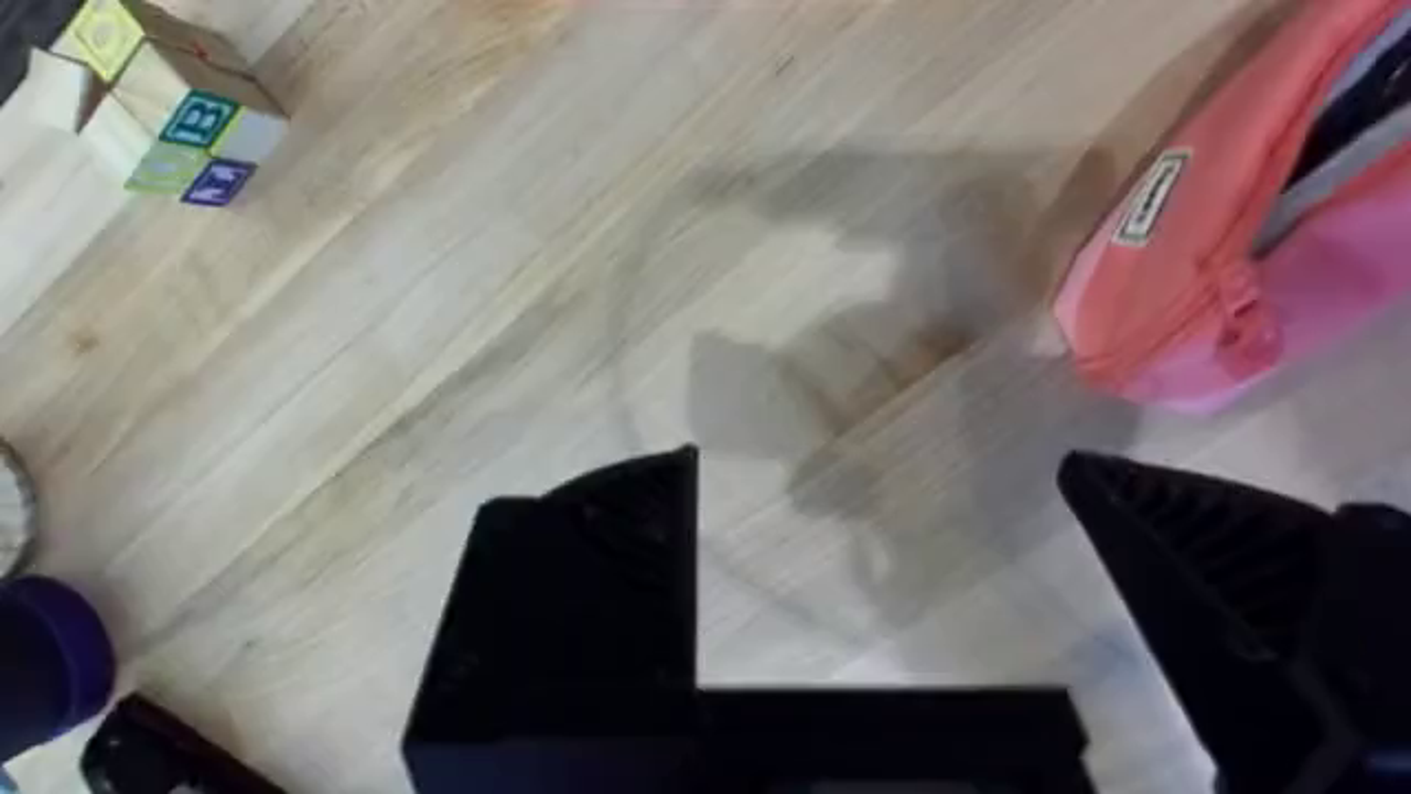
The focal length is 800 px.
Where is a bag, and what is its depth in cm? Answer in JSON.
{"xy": [1242, 263], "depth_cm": 24.0}
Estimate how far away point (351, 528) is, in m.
0.430
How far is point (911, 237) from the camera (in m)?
0.349
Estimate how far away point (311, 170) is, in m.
0.404
